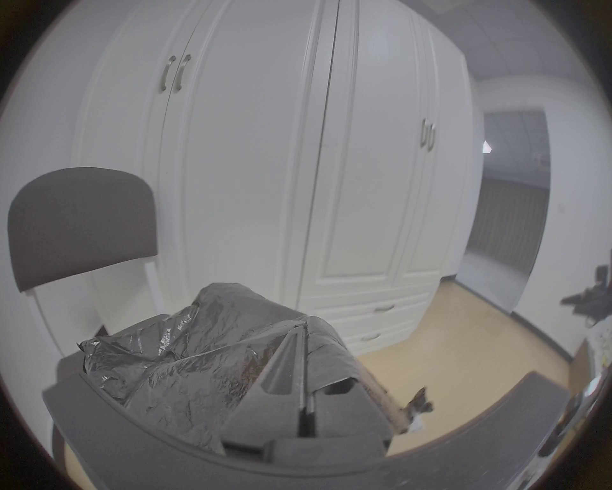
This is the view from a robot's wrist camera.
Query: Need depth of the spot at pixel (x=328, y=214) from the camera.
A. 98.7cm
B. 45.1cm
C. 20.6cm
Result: B.
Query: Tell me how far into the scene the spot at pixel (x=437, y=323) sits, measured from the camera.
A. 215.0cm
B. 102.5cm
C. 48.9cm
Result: B.
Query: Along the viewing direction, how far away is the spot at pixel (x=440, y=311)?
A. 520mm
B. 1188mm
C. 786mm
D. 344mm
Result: B.
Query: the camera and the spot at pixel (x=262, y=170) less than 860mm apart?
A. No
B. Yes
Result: B.
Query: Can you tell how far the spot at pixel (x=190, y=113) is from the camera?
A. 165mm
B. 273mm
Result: B.
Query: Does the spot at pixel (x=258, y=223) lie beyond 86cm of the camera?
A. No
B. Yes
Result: A.
